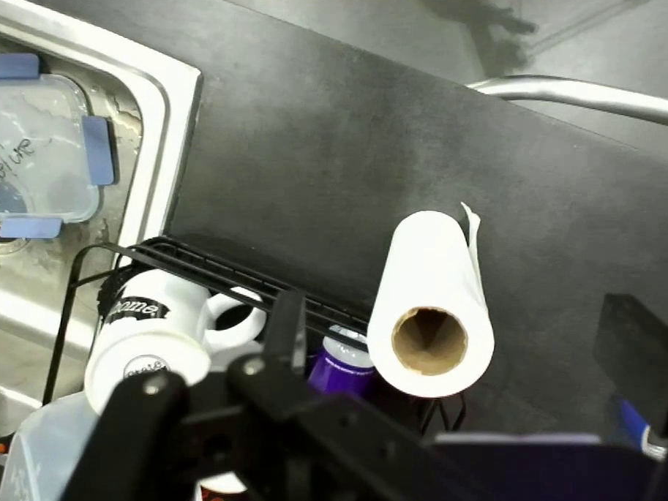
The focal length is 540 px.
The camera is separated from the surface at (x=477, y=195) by 46.2 cm.
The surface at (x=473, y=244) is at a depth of 45.7 cm.
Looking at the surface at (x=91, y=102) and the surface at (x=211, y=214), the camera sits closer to the surface at (x=211, y=214).
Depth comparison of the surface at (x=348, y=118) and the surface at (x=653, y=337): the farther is the surface at (x=348, y=118).
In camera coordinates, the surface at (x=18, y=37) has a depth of 49.7 cm.
